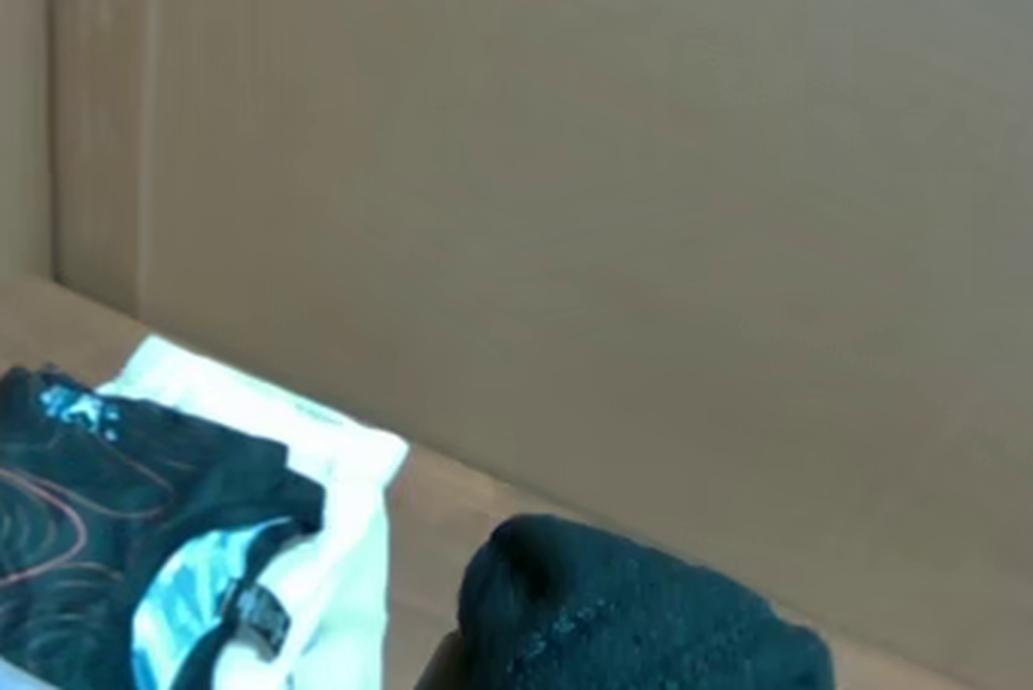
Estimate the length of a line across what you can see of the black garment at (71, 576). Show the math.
True span ~ 18.1 cm
Edges: (29, 669), (149, 406)
Apparent span = sqrt((149 - 29)**2 + (669 - 406)**2) = 289 px
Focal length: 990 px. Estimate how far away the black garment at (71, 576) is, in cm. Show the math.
Depth = focal length * true span / apparent span = 990 * 18.1 / 289 = 62.0 cm
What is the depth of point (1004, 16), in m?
0.575
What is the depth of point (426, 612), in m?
0.775
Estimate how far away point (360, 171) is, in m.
0.773
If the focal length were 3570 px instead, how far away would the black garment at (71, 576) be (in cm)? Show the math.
Depth = focal length * true span / apparent span = 3570 * 18.1 / 289 = 223.6 cm
